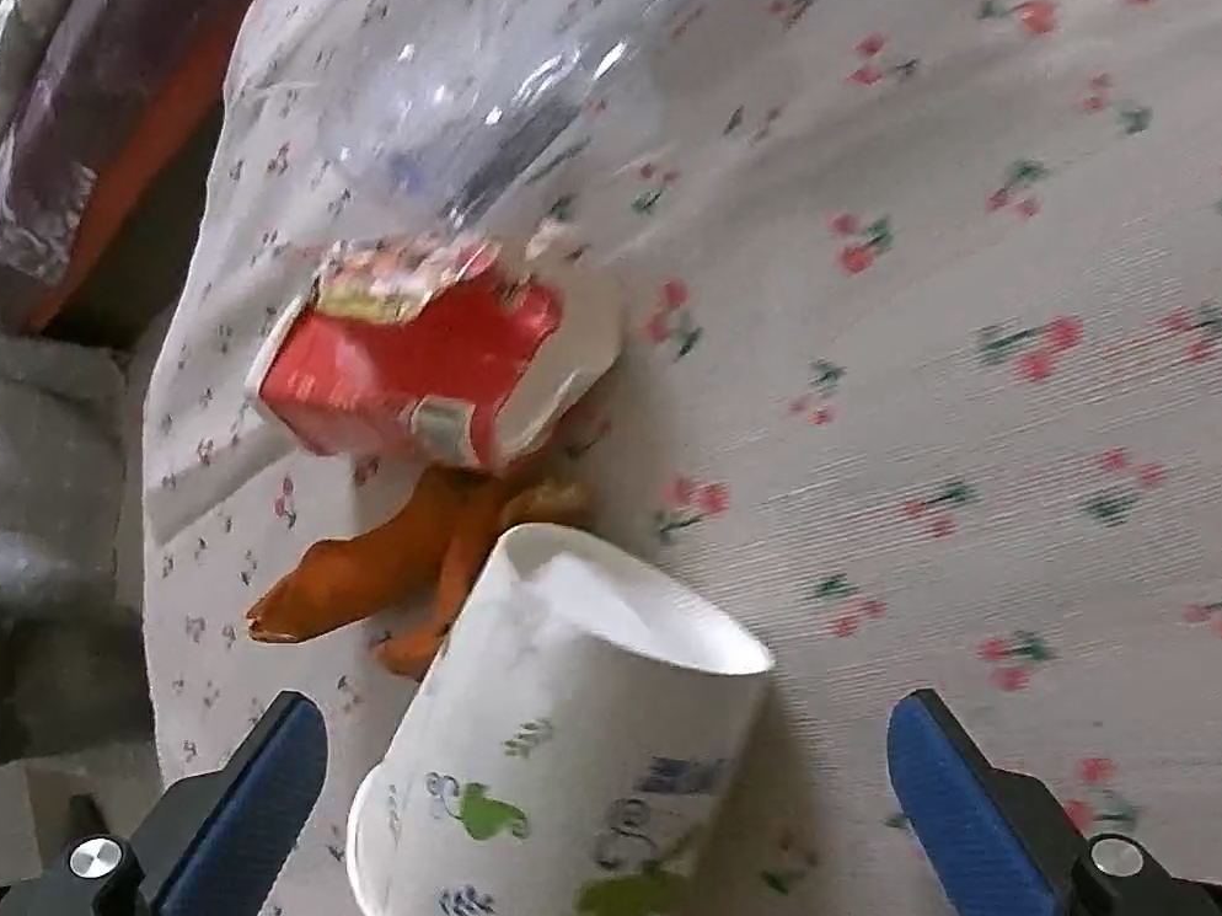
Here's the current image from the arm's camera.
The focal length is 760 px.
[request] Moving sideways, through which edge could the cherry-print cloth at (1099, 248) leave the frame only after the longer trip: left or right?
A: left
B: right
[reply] A
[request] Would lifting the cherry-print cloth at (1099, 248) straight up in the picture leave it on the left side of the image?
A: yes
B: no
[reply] B
